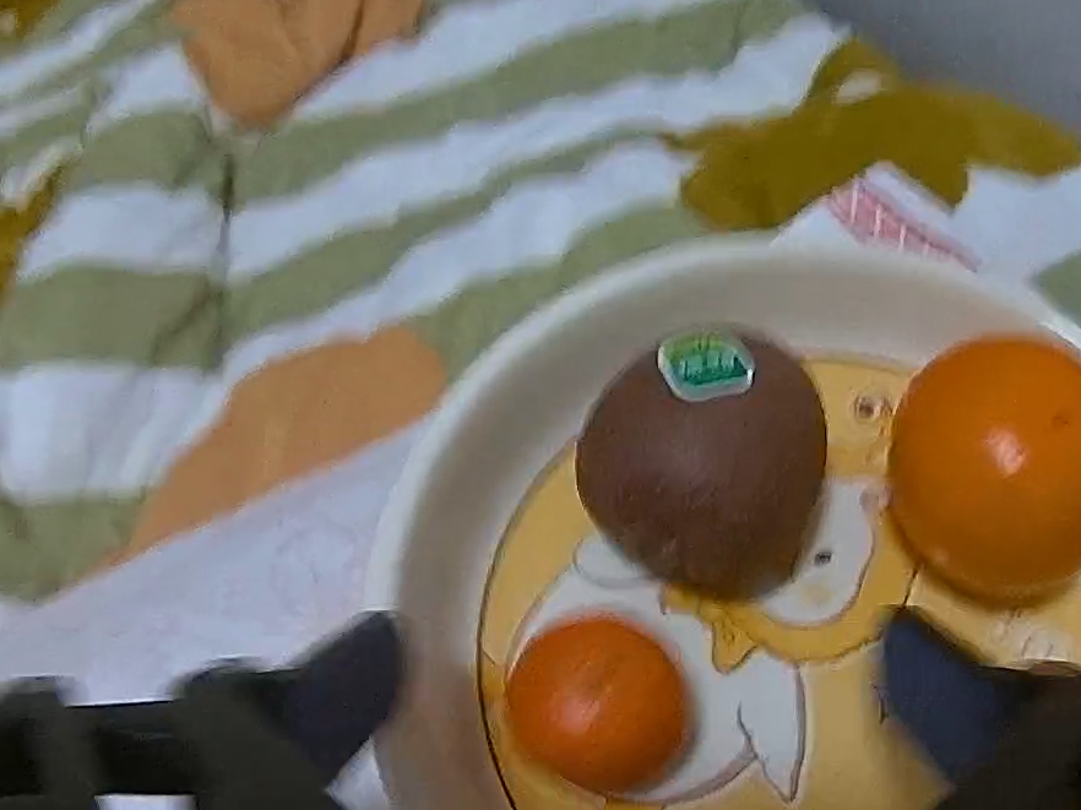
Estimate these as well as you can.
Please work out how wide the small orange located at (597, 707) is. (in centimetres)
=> roughly 3.8 centimetres
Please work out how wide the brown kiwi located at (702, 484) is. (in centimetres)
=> roughly 5.4 centimetres
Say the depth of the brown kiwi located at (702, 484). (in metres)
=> 0.184 metres, roughly.
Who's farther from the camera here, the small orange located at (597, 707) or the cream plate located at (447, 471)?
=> The cream plate.
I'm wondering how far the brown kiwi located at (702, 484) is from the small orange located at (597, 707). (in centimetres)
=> About 4.9 centimetres.
